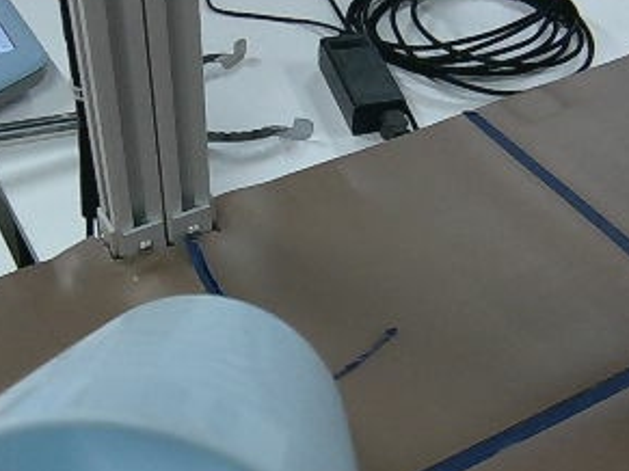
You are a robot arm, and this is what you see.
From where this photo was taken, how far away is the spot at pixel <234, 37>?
roughly 929 mm

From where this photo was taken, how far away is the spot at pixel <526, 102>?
roughly 736 mm

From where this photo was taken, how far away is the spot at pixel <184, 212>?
roughly 598 mm

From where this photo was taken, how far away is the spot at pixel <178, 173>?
roughly 576 mm

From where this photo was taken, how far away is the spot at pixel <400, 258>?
roughly 616 mm

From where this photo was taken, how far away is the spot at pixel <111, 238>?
roughly 587 mm

